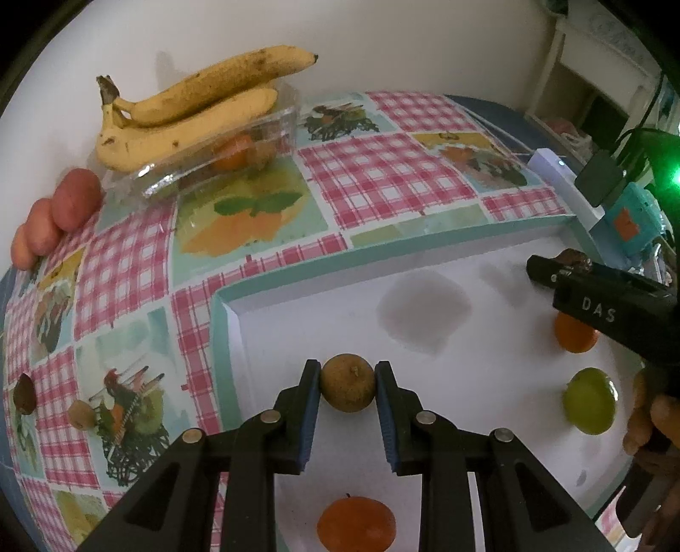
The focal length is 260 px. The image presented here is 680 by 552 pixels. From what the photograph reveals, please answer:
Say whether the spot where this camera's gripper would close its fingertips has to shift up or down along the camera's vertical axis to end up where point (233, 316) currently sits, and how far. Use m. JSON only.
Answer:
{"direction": "up", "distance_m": 0.025}

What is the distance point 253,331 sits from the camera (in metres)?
0.139

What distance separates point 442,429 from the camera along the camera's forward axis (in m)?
0.070

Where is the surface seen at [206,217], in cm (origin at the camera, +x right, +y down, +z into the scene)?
(-10.7, -6.3, 17.5)

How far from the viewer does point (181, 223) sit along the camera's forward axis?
174 mm

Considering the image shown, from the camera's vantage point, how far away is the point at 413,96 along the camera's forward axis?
28.2 cm

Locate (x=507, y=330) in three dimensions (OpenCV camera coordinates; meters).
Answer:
(0.105, 0.020, 0.144)

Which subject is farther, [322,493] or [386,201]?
[386,201]

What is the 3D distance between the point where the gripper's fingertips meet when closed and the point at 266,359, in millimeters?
42

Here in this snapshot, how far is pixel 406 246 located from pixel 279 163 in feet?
0.477

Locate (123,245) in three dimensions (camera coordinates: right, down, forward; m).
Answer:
(-0.196, -0.047, 0.167)

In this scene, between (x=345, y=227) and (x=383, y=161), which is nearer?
(x=345, y=227)

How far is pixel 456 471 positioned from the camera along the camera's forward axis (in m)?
0.052

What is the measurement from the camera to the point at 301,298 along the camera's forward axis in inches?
5.77

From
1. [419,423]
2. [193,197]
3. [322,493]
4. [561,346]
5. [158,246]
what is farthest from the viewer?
[193,197]

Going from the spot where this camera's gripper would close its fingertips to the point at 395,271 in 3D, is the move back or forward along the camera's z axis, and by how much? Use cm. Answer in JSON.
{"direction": "forward", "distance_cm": 2.4}

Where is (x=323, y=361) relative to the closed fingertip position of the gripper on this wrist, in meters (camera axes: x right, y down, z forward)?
(-0.011, -0.002, 0.004)

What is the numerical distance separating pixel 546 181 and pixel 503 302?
0.194 m

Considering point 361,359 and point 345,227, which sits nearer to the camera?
point 361,359

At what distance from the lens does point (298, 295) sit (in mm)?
145

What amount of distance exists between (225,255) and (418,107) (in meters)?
0.308

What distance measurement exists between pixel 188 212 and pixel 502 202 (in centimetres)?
26.5

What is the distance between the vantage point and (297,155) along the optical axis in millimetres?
213

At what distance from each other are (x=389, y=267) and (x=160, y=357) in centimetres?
15.5

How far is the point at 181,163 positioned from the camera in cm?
15.0

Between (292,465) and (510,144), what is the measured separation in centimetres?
39.8

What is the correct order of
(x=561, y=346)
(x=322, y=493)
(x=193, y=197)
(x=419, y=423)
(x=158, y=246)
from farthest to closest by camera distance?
1. (x=193, y=197)
2. (x=158, y=246)
3. (x=561, y=346)
4. (x=322, y=493)
5. (x=419, y=423)
